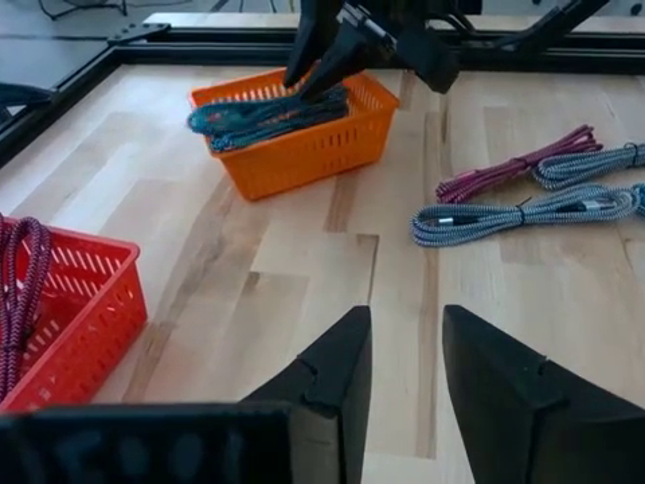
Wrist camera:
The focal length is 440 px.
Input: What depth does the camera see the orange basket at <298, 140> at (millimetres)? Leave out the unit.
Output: 332
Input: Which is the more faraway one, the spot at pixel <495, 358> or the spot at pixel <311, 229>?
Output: spot at pixel <311, 229>
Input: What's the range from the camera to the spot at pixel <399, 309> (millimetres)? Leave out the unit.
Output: 275
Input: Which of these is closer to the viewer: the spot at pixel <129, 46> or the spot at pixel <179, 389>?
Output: spot at pixel <179, 389>
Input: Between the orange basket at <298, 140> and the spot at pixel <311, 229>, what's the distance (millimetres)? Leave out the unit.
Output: 67
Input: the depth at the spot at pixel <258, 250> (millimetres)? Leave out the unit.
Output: 326
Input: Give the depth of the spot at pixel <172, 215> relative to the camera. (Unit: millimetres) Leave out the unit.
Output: 363
